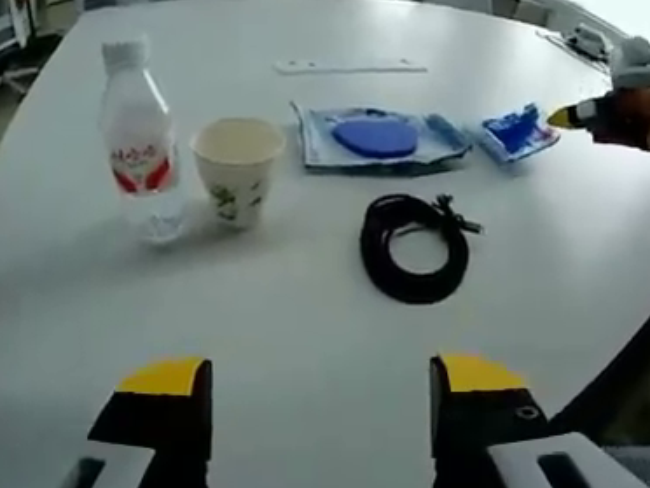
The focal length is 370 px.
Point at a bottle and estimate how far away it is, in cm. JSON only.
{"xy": [138, 132], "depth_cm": 22.3}
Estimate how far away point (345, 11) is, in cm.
91.5
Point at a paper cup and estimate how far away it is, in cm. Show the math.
Pixel: (235, 149)
Edge pixels: (215, 211), (247, 119)
Size in the image = √((247 - 215)² + (211 - 119)²) = 97 px
Physical size ≈ 8.4 cm
Distance from the camera = focal length × physical size / size in the image = 370 × 8.4 / 97 = 32.0 cm
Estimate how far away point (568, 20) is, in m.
1.983
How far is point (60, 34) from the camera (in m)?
2.531
